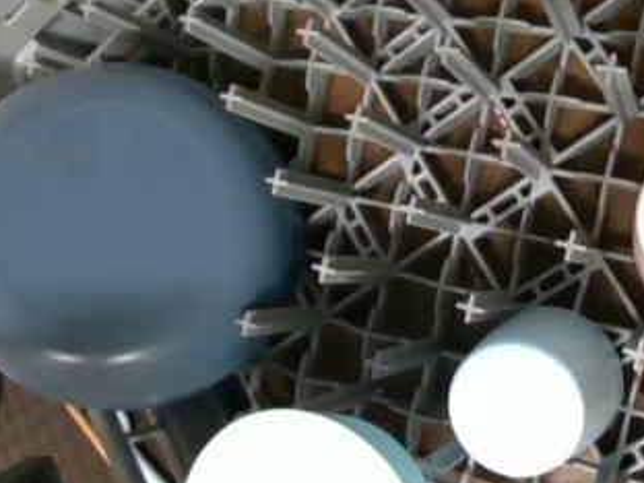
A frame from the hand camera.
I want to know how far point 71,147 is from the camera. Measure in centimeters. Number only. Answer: 37.0
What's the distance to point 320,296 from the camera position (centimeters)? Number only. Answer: 41.5
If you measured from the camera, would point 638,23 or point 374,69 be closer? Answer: point 638,23
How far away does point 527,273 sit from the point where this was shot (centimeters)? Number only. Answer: 36.0
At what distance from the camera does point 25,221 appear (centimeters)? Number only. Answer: 36.2
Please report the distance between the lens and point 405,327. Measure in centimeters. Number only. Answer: 39.7
